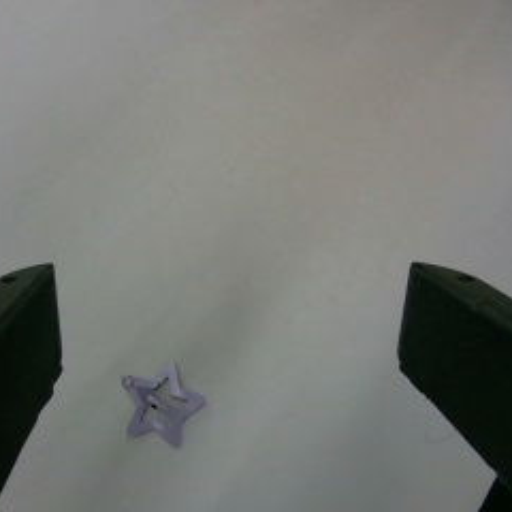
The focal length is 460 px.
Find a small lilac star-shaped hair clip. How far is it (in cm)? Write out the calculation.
Pixel: (167, 402)
Endpoints: (161, 373), (168, 443)
Size in pixels = √((168 - 161)² + (443 - 373)²) = 70 px
Actual size ≈ 2.5 cm
Depth = focal length × actual size / size in pixels = 460 × 2.5 / 70 = 16.4 cm
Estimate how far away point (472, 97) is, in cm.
21.4
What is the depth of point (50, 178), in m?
0.196
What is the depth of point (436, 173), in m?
0.201
